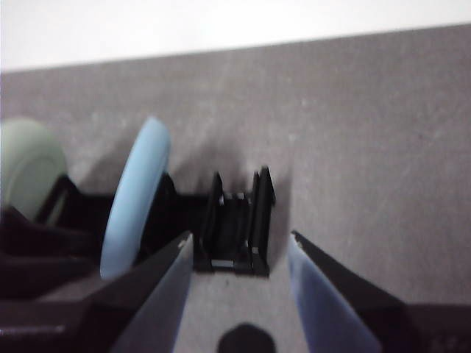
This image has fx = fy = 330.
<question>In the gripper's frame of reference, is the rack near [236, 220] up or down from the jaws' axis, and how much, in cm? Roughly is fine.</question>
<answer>Move 15cm down.</answer>
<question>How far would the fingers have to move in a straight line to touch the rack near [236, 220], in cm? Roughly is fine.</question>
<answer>33cm in a straight line.</answer>
